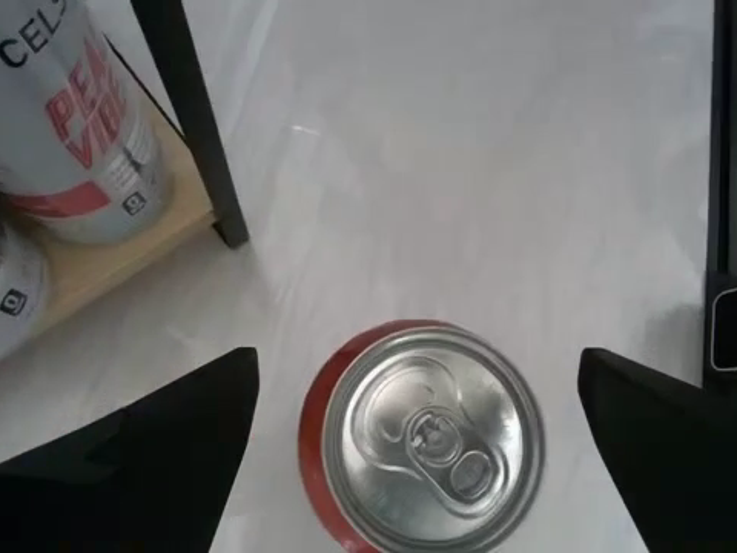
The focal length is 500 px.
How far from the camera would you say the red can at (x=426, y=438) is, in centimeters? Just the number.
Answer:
11.2
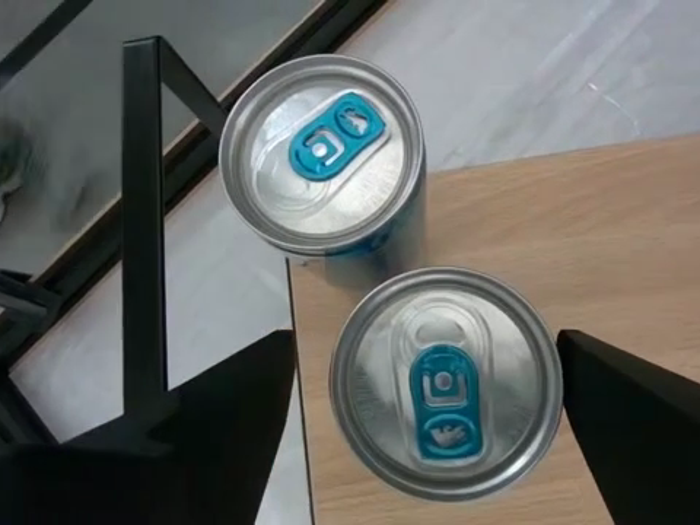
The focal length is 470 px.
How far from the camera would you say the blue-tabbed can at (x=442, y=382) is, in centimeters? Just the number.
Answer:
9.9
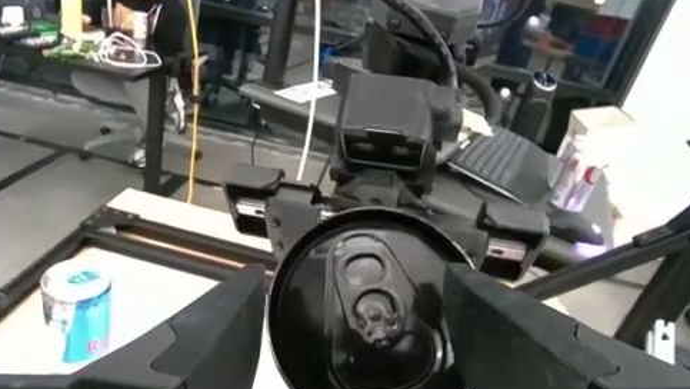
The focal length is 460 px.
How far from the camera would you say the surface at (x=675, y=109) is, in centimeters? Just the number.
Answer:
273.6
